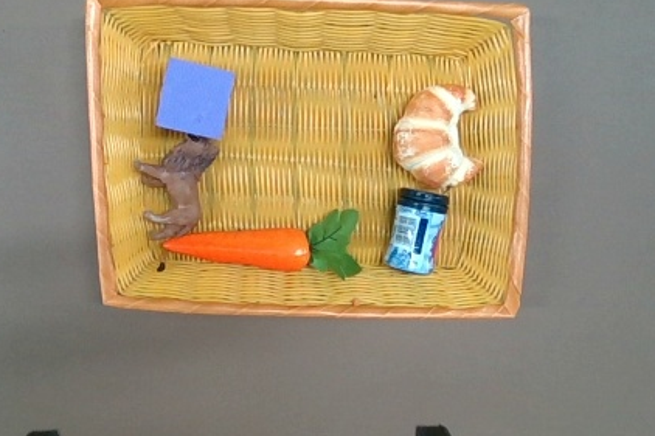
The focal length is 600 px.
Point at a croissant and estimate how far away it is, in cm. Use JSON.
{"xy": [427, 145], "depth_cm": 55.7}
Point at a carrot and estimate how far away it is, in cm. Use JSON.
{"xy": [289, 250], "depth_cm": 58.3}
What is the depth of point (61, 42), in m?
0.588
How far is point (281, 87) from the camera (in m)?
0.592
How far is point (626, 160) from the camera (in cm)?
61.2
